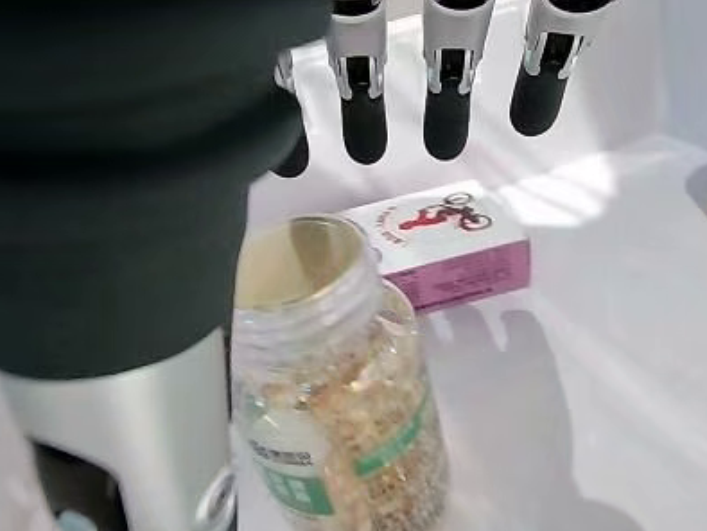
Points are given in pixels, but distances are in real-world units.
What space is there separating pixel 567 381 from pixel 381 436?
99mm

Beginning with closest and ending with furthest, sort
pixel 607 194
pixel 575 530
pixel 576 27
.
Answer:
pixel 576 27 → pixel 575 530 → pixel 607 194

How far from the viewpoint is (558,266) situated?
0.264 metres

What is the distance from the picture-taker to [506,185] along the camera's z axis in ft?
1.092

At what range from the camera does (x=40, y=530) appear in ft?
0.669

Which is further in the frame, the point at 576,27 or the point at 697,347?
the point at 697,347

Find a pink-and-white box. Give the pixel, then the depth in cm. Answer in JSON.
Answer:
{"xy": [447, 248], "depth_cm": 25.4}

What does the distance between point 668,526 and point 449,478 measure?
6.5 centimetres

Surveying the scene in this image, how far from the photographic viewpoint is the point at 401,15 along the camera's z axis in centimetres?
28.2

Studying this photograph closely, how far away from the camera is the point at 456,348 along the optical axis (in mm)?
232

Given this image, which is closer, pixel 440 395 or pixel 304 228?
pixel 304 228

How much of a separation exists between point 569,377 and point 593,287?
2.28 inches

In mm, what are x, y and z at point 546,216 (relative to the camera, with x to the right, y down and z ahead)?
(109, -27, 302)

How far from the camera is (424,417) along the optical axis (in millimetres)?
149

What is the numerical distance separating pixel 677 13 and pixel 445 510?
30.0 centimetres

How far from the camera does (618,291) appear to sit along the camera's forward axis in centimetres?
23.9

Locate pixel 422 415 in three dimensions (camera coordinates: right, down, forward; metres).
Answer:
(0.019, 0.041, 0.148)

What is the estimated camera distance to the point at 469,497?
174mm
